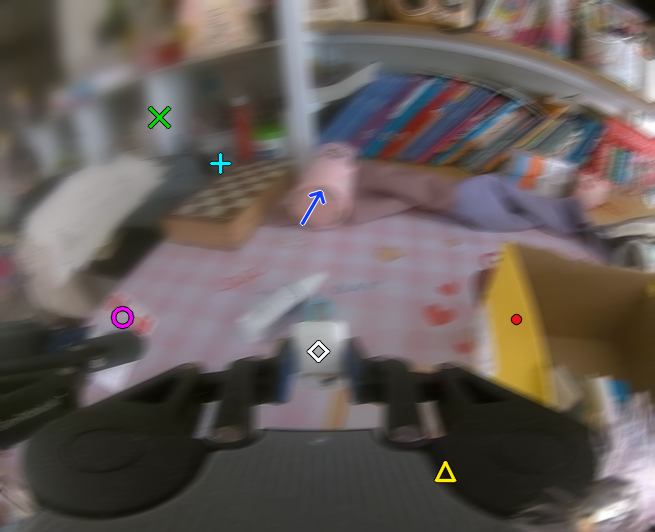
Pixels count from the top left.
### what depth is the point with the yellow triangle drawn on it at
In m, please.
0.043 meters

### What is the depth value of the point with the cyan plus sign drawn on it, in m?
0.717 meters

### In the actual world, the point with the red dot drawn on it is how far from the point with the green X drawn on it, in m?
0.863 meters

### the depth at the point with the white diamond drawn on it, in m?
0.131 meters

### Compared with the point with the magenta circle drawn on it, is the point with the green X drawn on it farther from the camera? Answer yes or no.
Yes

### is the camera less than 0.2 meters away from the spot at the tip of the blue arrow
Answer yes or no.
No

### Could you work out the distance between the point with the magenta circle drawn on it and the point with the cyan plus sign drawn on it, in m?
0.654 meters

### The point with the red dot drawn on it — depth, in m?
0.199 meters

